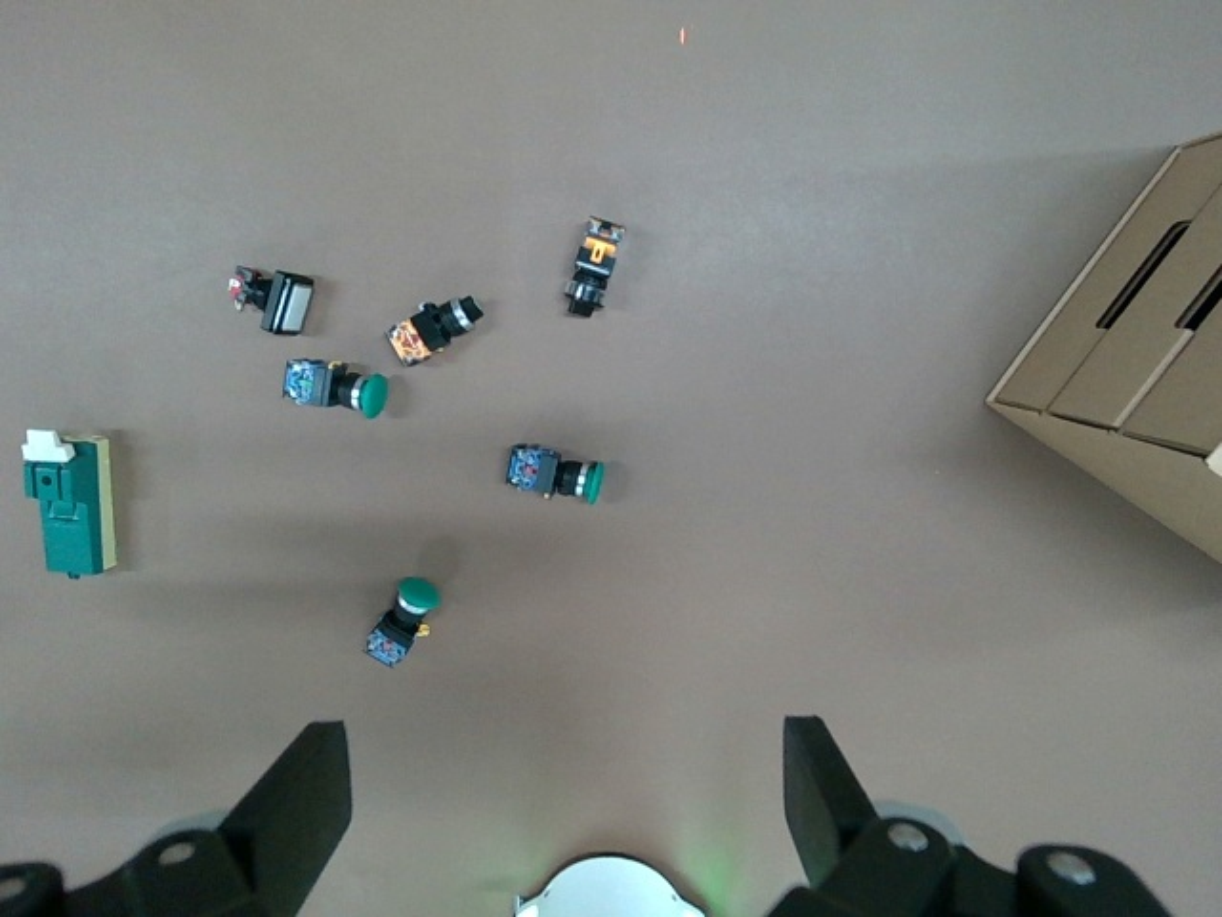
| the load switch located at (x=71, y=503) observed depth | 0.628 m |
| est. length of the load switch located at (x=71, y=503) | 0.125 m |
